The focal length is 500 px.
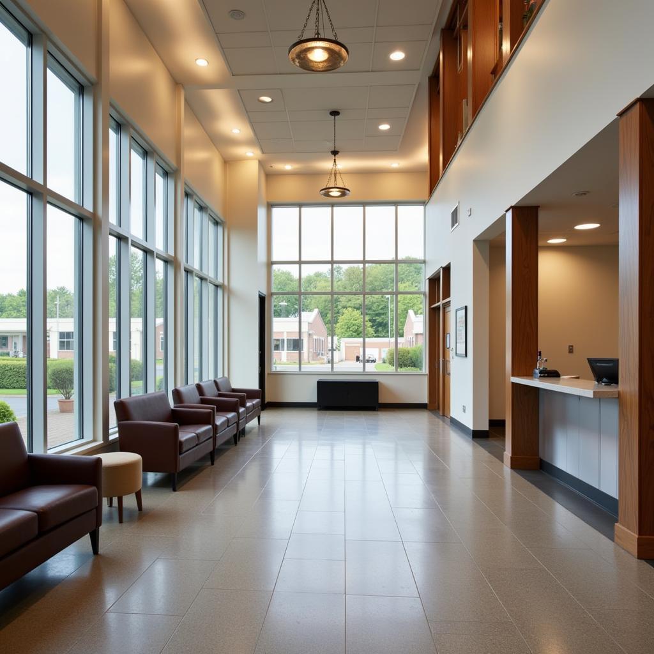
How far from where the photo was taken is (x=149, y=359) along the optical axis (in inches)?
274

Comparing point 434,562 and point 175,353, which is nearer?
point 434,562

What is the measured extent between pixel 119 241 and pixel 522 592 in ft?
17.9

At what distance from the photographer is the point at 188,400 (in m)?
7.18

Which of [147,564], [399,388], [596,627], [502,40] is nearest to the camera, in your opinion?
[596,627]

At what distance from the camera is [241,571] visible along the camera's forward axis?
3.16m

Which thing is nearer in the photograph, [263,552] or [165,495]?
[263,552]

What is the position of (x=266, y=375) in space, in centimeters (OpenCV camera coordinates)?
(-142, 115, 1190)

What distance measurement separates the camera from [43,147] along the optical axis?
439 centimetres

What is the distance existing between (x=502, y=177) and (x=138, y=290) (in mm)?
4781

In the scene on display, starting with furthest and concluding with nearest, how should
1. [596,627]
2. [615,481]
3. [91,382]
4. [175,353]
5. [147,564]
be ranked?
[175,353] > [91,382] > [615,481] > [147,564] > [596,627]

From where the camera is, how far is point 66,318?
16.2 feet

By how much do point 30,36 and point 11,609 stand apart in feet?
14.7

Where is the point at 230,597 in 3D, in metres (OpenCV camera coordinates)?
(-0.54, 1.52, 2.83)

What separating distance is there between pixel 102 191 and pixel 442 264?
6385 millimetres

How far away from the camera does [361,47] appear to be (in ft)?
22.5

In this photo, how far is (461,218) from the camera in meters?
8.02

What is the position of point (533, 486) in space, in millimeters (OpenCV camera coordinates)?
(2084, 1608, 5090)

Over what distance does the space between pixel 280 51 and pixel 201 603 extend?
6797 millimetres

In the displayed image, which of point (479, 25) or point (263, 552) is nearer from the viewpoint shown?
point (263, 552)

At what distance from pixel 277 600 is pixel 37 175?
12.9 feet

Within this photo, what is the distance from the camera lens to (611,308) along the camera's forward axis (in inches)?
332

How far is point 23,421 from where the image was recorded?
4.23 m
